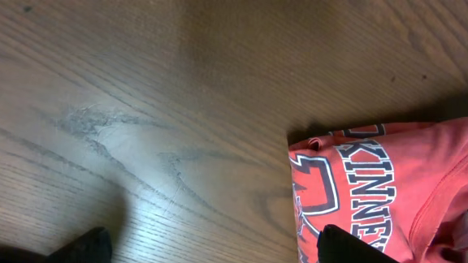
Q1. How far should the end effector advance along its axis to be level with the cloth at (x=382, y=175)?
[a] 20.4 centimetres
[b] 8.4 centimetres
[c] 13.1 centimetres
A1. [c]

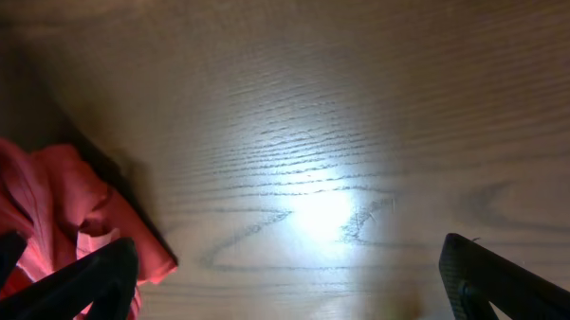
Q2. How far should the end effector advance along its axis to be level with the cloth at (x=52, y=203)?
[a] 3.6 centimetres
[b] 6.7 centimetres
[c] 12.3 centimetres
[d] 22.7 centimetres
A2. [c]

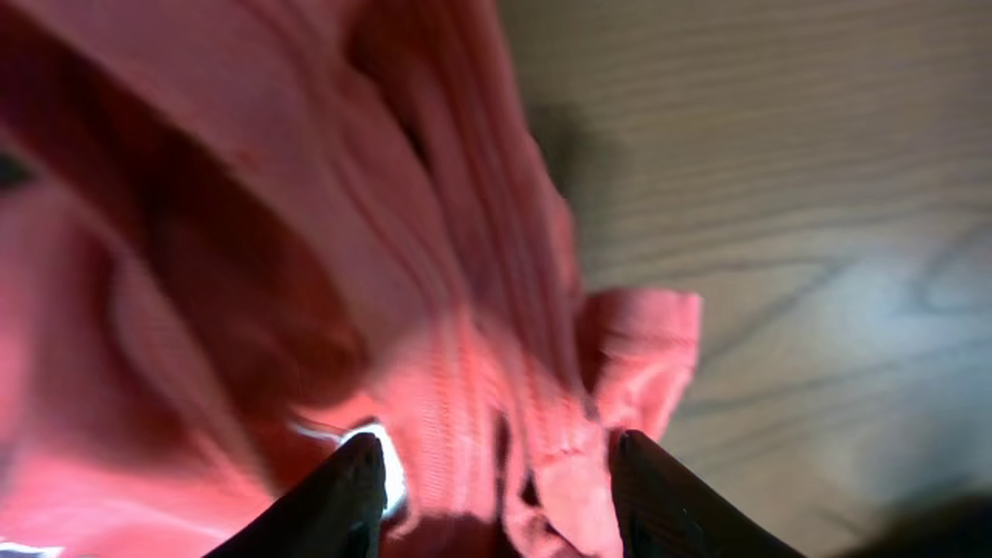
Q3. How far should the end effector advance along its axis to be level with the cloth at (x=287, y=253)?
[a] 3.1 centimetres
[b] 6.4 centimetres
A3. [a]

